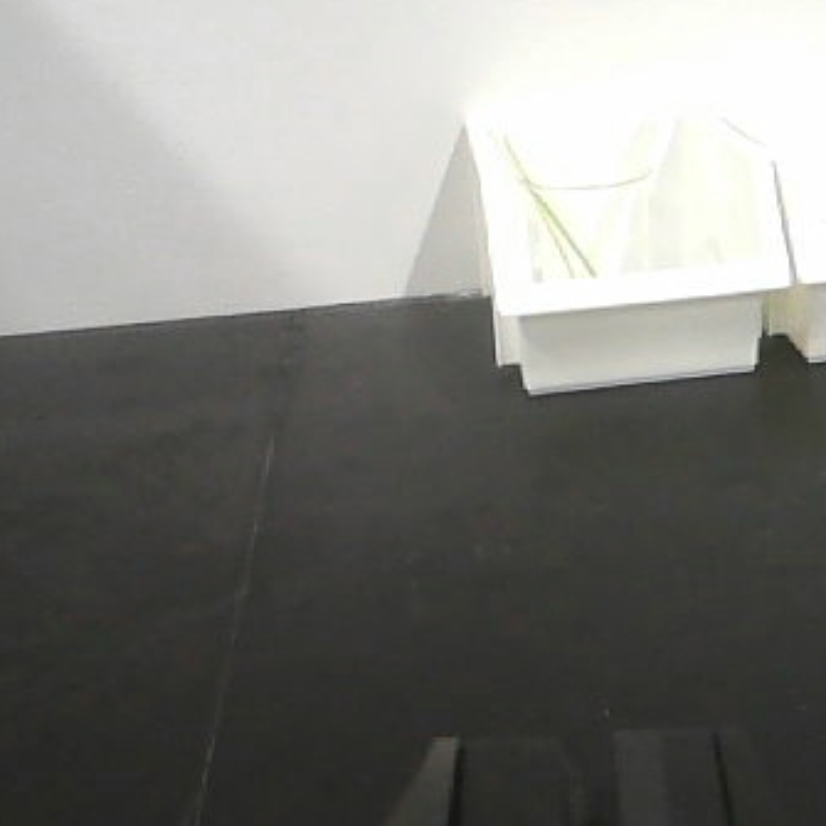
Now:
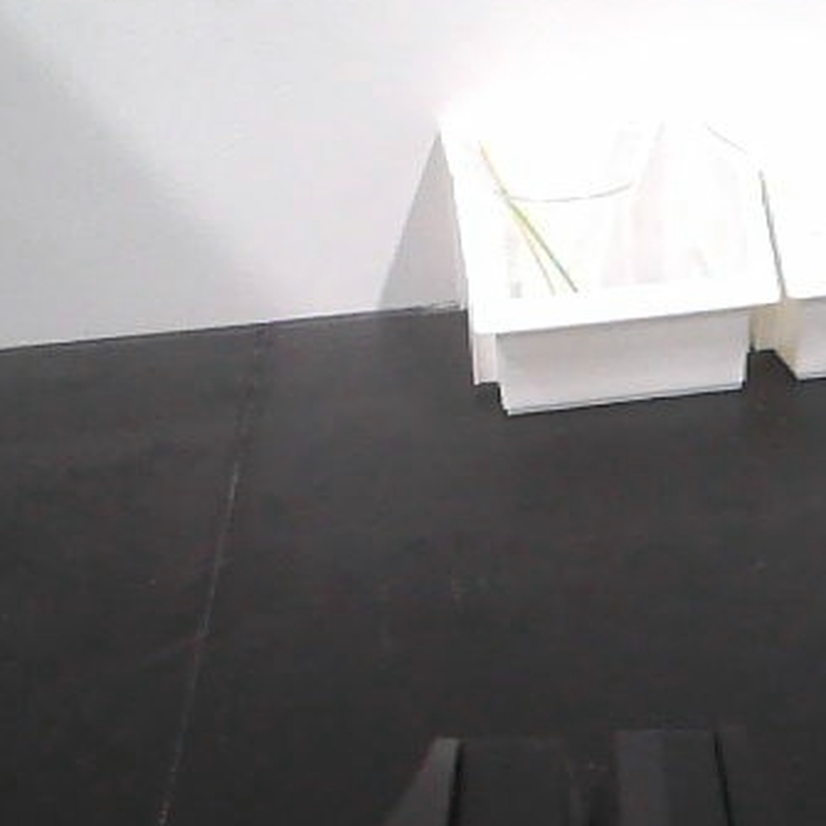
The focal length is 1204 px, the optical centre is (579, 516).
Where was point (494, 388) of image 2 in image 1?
[516, 369]
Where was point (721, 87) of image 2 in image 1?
[738, 79]
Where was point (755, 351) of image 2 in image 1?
[768, 335]
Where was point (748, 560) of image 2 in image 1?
[754, 533]
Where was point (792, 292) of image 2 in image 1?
[804, 277]
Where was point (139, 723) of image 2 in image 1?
[185, 676]
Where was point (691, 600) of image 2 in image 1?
[699, 569]
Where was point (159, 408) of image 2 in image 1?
[197, 387]
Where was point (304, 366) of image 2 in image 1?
[334, 348]
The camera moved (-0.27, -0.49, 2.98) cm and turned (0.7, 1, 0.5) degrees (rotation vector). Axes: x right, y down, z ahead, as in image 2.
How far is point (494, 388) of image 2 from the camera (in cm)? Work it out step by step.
Match in image 1: (516, 369)
Lens distortion: small
Corrected for the turn = (516, 369) rotated by (-0.7, -1, -0.5) degrees = (494, 384)
Disparity in y = 384 - 388 = -4 px, too small to triangulate
Depth by eye ~ 67.1 cm
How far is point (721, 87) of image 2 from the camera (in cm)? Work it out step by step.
Match in image 1: (738, 79)
Lens distortion: small
Corrected for the turn = (738, 79) rotated by (-0.7, -1, -0.5) degrees = (712, 95)
Disparity in x = 712 - 721 = -9 px, too small to triangulate
Depth by eye ~ 78.8 cm
